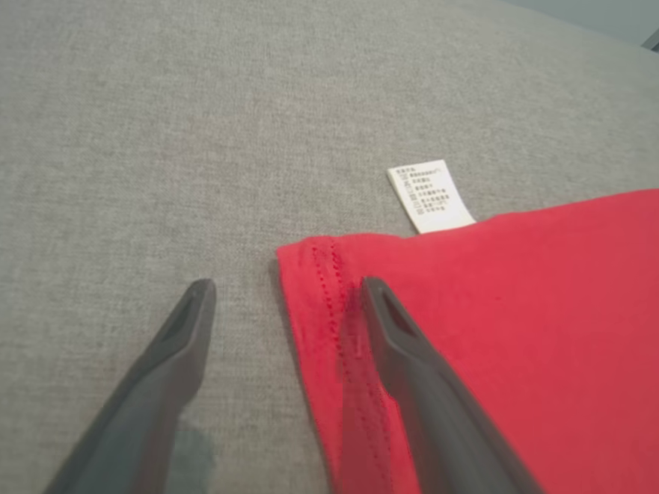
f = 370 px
A string stretched from the spot at pixel (387, 242) to the red hem at (325, 290) would measure 31 mm.
Comparing how far the spot at pixel (28, 462) and the spot at pixel (0, 229) are from the camera, the nearer is the spot at pixel (28, 462).
Between the red hem at (325, 290) and the spot at pixel (516, 219), the lens is nearest to the red hem at (325, 290).
In this photo, of the spot at pixel (16, 354) and the spot at pixel (387, 242), the one closer to the camera is the spot at pixel (16, 354).
In camera coordinates, the spot at pixel (56, 408) has a depth of 83 mm.
The camera is separated from the spot at pixel (330, 309) by 112 mm.
